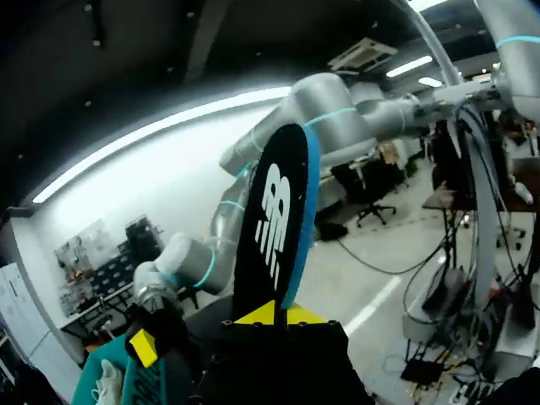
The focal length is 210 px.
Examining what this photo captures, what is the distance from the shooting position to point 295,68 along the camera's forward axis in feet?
11.62

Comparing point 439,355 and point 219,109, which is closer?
point 439,355

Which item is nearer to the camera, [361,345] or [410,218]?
[361,345]

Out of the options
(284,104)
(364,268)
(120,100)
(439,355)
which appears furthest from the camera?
(120,100)

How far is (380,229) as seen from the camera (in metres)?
2.45

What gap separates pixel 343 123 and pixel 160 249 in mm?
2636

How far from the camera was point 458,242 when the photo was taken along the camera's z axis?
1388 millimetres

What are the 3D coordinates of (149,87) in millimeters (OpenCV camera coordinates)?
(-1838, -1781, 2483)

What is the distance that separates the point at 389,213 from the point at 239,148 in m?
2.86

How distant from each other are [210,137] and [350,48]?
263.3 cm

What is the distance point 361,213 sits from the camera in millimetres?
2967

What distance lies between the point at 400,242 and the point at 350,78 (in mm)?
3876

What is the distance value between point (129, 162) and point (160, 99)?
1.02 metres

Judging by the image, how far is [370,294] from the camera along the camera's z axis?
1.46 meters

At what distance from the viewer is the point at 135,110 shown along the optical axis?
2412mm

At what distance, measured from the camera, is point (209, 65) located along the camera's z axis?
2.78 metres

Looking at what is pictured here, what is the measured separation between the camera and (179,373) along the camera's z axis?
450 mm

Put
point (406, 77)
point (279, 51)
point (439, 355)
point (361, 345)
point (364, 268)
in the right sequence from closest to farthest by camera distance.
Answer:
point (439, 355), point (361, 345), point (364, 268), point (279, 51), point (406, 77)

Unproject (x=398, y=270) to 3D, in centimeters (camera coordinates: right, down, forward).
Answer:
(113.9, 58.6, 155.4)

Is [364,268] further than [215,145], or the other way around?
[215,145]

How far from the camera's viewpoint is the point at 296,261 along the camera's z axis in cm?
9.7

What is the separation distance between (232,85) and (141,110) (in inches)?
58.43

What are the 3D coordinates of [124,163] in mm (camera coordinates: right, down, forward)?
(-2156, -624, 2560)
